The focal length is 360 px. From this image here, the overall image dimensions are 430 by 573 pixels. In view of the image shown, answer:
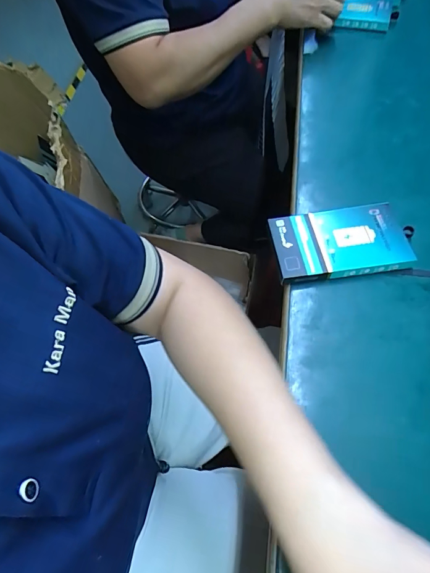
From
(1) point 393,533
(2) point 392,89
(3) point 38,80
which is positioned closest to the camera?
(1) point 393,533

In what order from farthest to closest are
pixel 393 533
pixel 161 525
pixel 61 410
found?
pixel 161 525 > pixel 61 410 > pixel 393 533

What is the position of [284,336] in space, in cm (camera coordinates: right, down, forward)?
(6.3, 4.6, 32.3)

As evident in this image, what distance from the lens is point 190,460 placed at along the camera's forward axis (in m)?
0.52

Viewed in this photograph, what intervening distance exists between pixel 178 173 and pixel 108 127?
1543 mm

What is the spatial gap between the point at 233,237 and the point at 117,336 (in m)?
0.89

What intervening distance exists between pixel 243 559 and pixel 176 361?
0.27 m

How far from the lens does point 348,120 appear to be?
46.5cm

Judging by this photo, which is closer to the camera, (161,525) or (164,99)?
(161,525)

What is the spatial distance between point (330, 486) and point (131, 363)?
16.2cm

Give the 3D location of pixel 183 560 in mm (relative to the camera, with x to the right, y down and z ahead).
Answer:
(-35, 310, 402)

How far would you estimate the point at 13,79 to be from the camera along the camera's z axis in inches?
28.58

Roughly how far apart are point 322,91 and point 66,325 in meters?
0.49

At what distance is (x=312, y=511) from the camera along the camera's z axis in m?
0.20

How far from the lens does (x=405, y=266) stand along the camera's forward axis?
13.74 inches

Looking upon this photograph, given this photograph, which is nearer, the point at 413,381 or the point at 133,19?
the point at 413,381

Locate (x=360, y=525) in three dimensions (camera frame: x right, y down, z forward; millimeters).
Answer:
(77, 126, 188)

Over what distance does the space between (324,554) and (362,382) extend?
0.485ft

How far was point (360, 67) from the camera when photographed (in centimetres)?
54.6

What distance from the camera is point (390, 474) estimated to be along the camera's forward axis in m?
0.27

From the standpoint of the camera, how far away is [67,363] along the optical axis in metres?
0.23

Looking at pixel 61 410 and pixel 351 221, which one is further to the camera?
pixel 351 221

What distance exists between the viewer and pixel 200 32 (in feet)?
1.70
